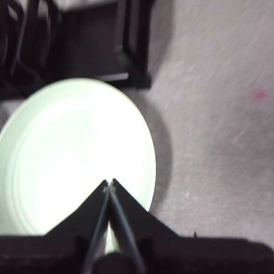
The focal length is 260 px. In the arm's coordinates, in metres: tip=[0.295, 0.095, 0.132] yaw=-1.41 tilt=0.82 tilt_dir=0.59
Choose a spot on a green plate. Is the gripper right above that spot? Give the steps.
Green plate: pixel (71, 154)
Where the gripper would land: (161, 206)
Gap right in the image ≈ -0.099 m
Gap up in the image ≈ 0.059 m
Image right, in the arm's axes = (cos(yaw), sin(yaw)) = (cos(-1.41), sin(-1.41)) = (0.160, -0.987)
Image up, in the arm's axes = (-sin(yaw), cos(yaw)) = (0.987, 0.160)
Move = gap right * image right + gap up * image up = -0.099 * (0.160, -0.987) + 0.059 * (0.987, 0.160) = (0.042, 0.107) m
Goal = tip + move = (0.295, 0.095) + (0.042, 0.107) = (0.337, 0.202) m
Length of the move = sqrt(0.042^2 + 0.107^2) = 0.115 m
Lined up (within 0.02 m)? 0.115 >= 0.02, so no
